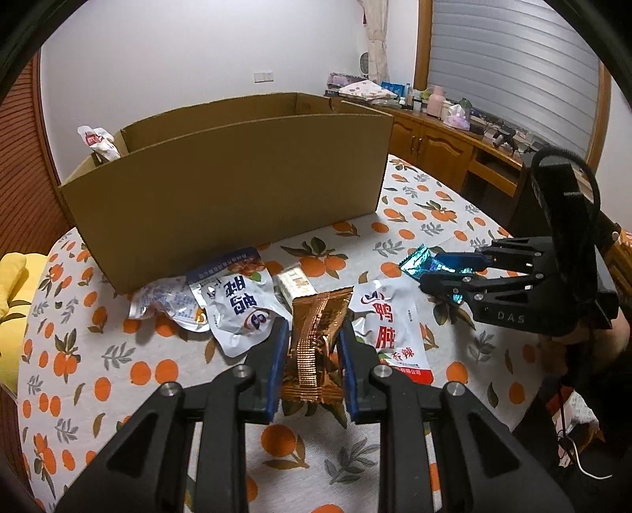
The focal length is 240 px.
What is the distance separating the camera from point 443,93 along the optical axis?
3.938ft

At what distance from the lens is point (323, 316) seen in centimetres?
11.9

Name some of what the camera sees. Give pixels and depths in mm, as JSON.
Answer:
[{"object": "cardboard box", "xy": [229, 189], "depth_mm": 176}, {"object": "copper-brown packet", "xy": [316, 343], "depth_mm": 110}]

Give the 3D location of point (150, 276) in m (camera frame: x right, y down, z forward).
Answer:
(-0.150, 0.013, 0.186)

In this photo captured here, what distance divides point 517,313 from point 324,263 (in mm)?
166

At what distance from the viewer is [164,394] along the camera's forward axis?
0.060 metres

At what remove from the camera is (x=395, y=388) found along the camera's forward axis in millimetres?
68

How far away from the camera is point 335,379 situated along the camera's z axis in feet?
0.331

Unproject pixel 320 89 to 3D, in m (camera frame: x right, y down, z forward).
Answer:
(0.061, -1.624, 1.863)

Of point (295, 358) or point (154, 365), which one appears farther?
point (154, 365)

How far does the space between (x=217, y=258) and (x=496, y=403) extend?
260 millimetres

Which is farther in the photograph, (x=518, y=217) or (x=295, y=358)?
(x=518, y=217)

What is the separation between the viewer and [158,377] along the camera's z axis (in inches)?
5.19

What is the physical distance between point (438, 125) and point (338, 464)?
152.9cm

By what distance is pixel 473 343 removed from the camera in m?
0.162

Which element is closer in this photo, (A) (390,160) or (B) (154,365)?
(B) (154,365)

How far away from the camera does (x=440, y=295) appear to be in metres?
0.195

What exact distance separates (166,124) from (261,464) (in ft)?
1.366
